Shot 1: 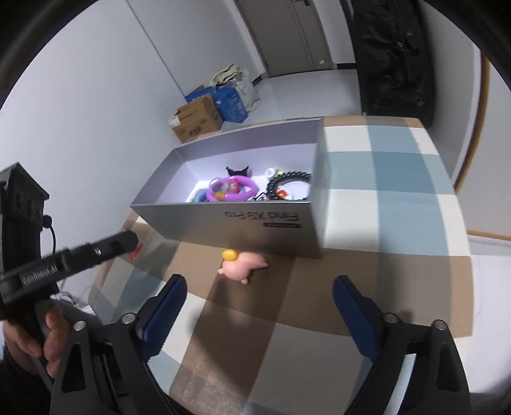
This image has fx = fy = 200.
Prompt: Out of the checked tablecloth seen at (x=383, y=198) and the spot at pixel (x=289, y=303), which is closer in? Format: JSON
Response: {"result": "spot at pixel (x=289, y=303)"}

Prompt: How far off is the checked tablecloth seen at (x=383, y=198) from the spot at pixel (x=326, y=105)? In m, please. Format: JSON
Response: {"result_m": 1.309}

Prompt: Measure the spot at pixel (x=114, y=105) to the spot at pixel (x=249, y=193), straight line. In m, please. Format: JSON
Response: {"result_m": 1.110}

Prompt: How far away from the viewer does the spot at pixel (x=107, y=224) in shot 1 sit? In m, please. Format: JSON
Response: {"result_m": 0.809}

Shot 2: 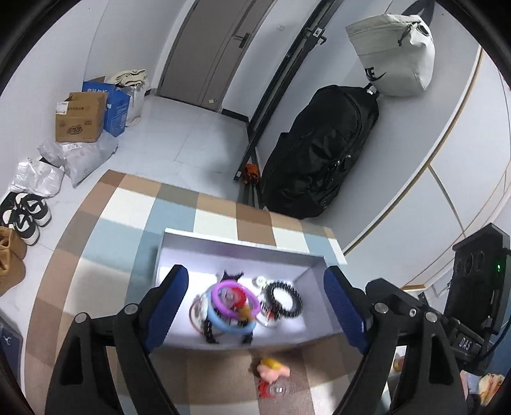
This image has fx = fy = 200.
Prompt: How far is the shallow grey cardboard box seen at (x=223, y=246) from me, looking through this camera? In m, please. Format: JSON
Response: {"result_m": 0.183}

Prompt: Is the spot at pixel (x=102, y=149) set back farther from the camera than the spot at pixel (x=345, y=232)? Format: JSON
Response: {"result": true}

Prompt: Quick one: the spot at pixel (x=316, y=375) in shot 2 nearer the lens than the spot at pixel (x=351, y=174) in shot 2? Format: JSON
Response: {"result": true}

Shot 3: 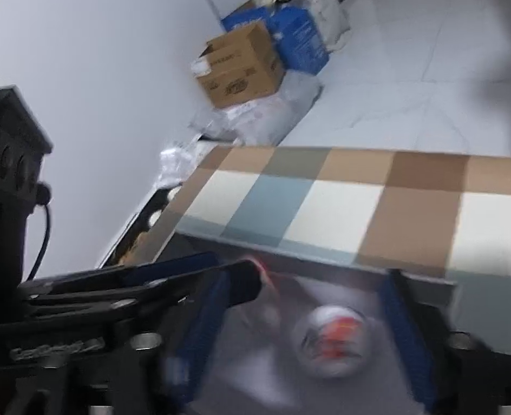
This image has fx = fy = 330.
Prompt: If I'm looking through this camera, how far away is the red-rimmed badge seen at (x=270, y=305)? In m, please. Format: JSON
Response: {"result_m": 0.207}

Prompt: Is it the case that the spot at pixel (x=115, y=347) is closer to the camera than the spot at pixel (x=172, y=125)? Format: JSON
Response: {"result": true}

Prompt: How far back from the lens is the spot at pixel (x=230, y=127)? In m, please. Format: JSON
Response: {"result_m": 1.115}

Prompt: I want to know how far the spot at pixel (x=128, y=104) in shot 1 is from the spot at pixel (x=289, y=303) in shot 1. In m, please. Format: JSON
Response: {"result_m": 1.233}

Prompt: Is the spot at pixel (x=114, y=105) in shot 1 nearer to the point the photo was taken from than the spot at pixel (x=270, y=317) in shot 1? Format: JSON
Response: {"result": false}

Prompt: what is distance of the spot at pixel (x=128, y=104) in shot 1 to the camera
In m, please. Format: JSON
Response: {"result_m": 0.772}

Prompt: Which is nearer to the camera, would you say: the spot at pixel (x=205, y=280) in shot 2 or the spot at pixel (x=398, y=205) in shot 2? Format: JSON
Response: {"result": "spot at pixel (x=205, y=280) in shot 2"}

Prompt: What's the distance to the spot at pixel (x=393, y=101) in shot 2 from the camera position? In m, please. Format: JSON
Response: {"result_m": 0.361}

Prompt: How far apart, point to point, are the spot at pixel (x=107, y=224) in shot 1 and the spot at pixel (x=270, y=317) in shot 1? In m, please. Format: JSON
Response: {"result_m": 1.061}

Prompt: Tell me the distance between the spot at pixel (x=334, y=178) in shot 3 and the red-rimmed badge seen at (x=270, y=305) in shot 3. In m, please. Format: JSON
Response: {"result_m": 0.128}

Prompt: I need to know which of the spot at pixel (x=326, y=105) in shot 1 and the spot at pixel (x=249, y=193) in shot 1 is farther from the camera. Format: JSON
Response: {"result": "spot at pixel (x=326, y=105) in shot 1"}

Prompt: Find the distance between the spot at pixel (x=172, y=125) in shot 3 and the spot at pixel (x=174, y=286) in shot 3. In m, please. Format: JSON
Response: {"result_m": 1.139}

